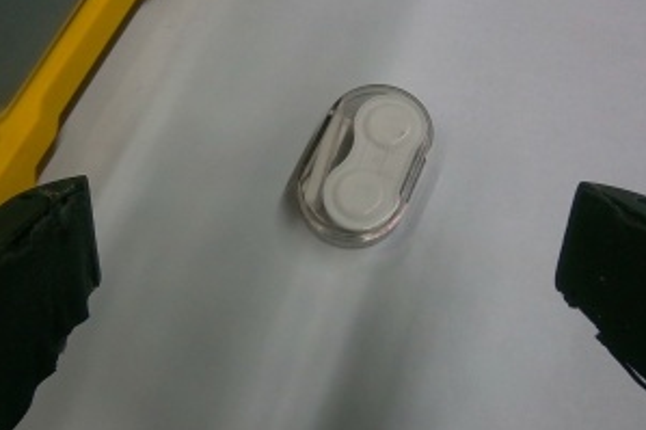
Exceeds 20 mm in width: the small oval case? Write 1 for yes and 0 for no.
1
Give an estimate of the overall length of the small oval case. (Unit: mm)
64 mm.
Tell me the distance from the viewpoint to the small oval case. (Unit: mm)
172 mm.
